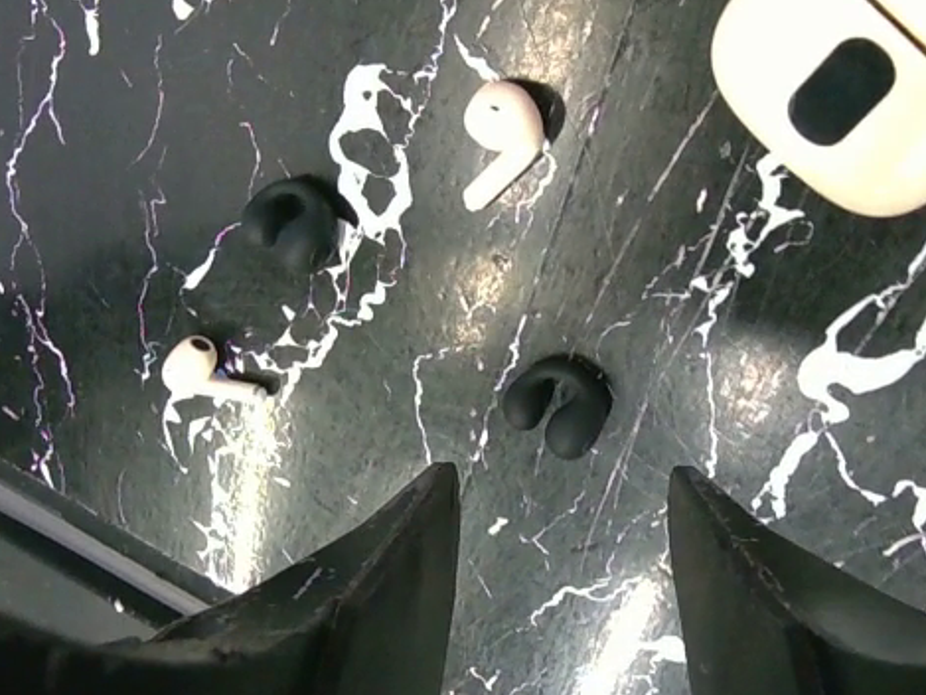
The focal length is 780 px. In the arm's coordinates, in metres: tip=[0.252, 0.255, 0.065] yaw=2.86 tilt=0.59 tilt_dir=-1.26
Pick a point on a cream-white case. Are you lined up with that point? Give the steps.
Cream-white case: pixel (875, 48)
Going straight down, the gripper lands at: (635, 375)
Gap right in the image ≈ 0.048 m
Gap up in the image ≈ 0.075 m
Image right, in the arm's axes = (cos(yaw), sin(yaw)) = (cos(2.86), sin(2.86)) = (-0.961, 0.278)
Image up, in the arm's axes = (-sin(yaw), cos(yaw)) = (-0.278, -0.961)
Move = gap right × image right + gap up × image up = 0.048 × (-0.961, 0.278) + 0.075 × (-0.278, -0.961) = (-0.067, -0.059) m
Goal = tip + move = (0.252, 0.255) + (-0.067, -0.059) = (0.185, 0.196) m
Length of the move = √((-0.067)² + (-0.059)²) = 0.089 m
Lined up (within 0.02 m)? 0.089 ≥ 0.02, so no
